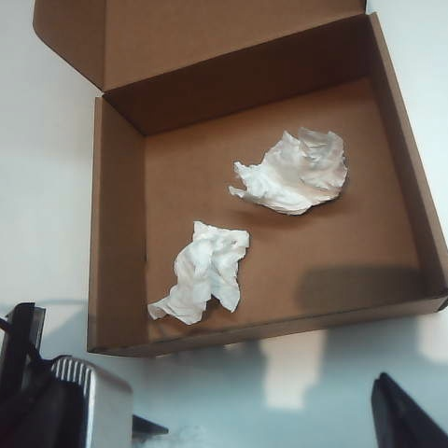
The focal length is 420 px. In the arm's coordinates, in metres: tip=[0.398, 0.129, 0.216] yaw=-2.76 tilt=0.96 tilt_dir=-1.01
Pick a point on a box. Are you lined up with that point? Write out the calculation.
Box: at (203, 81)
Going straight down, the gripper lands at: (319, 395)
Error right in the image ≈ -0.071 m
Error up in the image ≈ 0.207 m
Image right, in the arm's axes = (cos(yaw), sin(yaw)) = (cos(-2.76), sin(-2.76)) = (-0.928, -0.372)
Image up, in the arm's axes = (-sin(yaw), cos(yaw)) = (0.372, -0.928)
Move = error right · image right + error up · image up = -0.071 · (-0.928, -0.372) + 0.207 · (0.372, -0.928) = (0.143, -0.166) m
Target = tip + move = (0.398, 0.129) + (0.143, -0.166) = (0.541, -0.037) m
Length of the move = √(0.143² + (-0.166)²) = 0.219 m
Lined up (within 0.02 m)? 0.219 ≥ 0.02, so no
